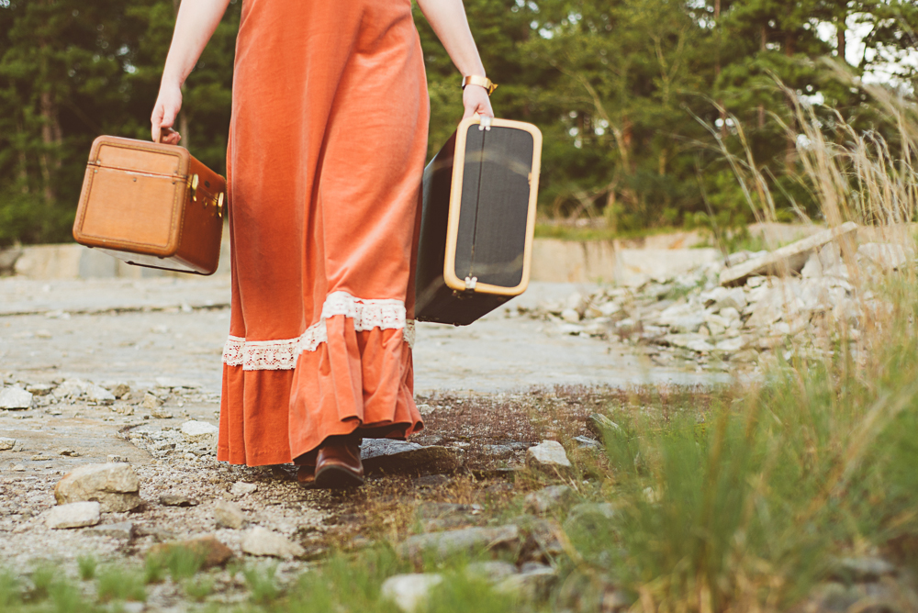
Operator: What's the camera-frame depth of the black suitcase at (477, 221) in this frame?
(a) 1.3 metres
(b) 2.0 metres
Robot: b
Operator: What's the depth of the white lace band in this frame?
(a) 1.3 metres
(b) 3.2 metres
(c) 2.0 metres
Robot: c
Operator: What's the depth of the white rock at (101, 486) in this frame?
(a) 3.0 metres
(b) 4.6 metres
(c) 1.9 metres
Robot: c
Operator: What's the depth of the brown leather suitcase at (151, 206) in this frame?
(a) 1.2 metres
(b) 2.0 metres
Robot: b
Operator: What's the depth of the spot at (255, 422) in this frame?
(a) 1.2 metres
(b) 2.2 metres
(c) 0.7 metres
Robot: b
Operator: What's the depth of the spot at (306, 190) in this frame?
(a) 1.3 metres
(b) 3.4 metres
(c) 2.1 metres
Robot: c
